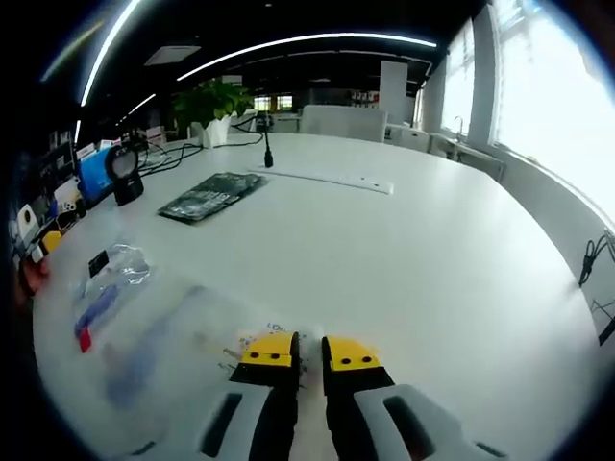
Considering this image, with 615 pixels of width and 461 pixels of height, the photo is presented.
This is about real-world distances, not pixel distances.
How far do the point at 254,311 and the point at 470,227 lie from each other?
1.025 ft

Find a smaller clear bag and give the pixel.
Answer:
(108, 280)

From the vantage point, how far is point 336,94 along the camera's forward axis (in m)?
4.507

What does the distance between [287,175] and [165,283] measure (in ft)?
0.961

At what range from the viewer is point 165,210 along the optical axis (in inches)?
9.87

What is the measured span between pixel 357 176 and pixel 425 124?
5164 mm

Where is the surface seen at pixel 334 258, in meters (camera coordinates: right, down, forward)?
(0.014, 0.021, 0.191)

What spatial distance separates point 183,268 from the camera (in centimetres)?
16.7

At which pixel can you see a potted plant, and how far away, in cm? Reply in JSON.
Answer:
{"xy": [212, 104], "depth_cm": 58.9}

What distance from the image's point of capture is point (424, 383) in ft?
0.304

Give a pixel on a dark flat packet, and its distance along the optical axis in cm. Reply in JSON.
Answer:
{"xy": [211, 195], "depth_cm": 28.4}

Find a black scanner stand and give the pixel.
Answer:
(124, 173)

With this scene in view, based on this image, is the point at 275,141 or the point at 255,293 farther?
the point at 275,141

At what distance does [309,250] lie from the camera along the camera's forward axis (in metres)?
0.200

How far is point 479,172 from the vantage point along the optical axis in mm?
620

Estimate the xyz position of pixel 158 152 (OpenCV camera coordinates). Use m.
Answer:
(-0.933, -0.487, 0.820)

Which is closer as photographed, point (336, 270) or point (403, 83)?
point (336, 270)

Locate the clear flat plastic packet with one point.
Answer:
(183,336)

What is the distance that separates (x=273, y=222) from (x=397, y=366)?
0.648 ft

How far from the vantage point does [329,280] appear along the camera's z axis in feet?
0.551

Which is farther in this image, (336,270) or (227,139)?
(227,139)

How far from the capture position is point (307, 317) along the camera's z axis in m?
0.138

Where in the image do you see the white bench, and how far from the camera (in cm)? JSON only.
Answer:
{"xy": [432, 250], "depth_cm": 20.6}
